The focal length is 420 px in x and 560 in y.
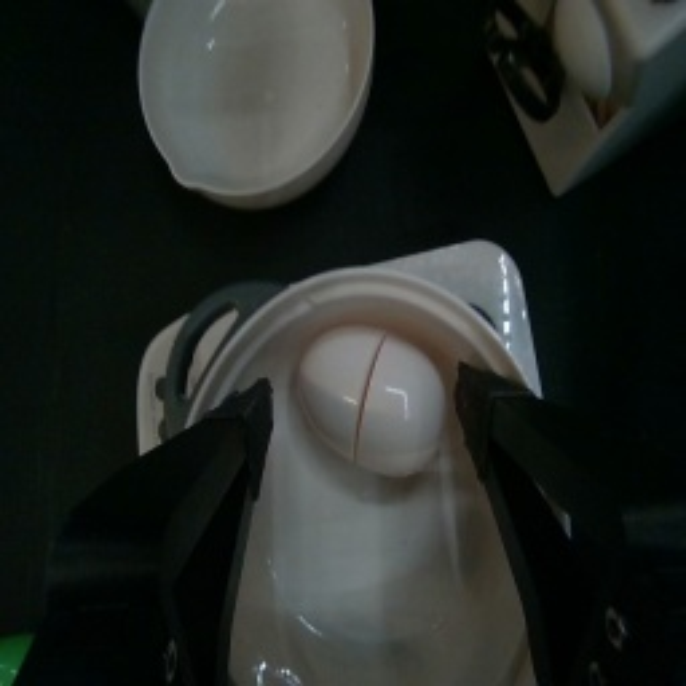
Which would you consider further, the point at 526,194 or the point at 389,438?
the point at 526,194

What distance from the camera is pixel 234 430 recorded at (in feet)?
0.354

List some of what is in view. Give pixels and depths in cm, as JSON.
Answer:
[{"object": "egg", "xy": [373, 397], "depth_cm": 13.8}]

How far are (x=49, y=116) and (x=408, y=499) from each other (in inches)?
9.58

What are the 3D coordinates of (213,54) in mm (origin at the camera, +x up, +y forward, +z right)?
(114, 222, -70)

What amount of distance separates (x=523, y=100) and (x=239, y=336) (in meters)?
0.120

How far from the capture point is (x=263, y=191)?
18.9 centimetres

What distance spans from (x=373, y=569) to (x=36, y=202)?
223 mm

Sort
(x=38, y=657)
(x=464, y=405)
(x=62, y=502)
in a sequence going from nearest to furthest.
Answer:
(x=38, y=657)
(x=464, y=405)
(x=62, y=502)

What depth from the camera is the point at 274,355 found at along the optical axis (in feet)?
0.474

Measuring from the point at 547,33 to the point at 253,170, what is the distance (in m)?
0.138

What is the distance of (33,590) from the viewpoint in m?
0.198

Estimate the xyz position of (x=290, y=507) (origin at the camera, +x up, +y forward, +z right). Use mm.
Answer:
(-48, 162, -21)

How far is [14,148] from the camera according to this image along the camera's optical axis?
0.748ft

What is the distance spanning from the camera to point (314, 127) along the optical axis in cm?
21.7

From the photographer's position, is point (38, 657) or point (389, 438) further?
point (389, 438)

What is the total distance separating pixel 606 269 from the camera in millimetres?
209

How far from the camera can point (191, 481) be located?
0.085 m
